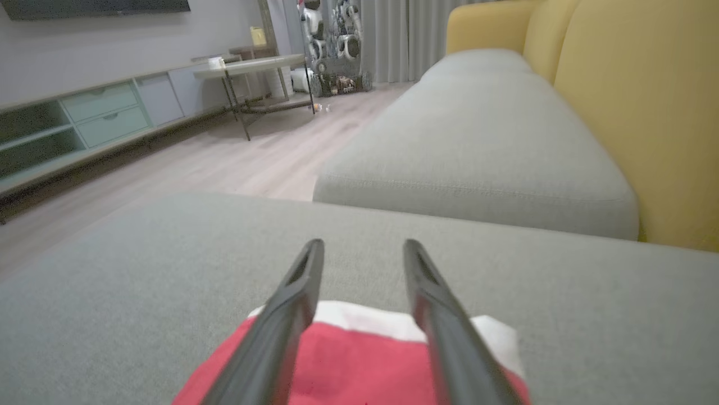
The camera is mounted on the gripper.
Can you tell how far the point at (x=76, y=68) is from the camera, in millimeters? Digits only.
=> 1636
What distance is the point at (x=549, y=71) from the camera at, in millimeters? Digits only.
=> 1186
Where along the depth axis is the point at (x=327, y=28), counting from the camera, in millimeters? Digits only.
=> 3144
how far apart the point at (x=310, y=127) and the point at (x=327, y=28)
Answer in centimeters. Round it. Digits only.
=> 187
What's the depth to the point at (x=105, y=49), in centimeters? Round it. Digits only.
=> 177
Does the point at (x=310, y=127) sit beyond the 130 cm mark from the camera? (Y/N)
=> Y.
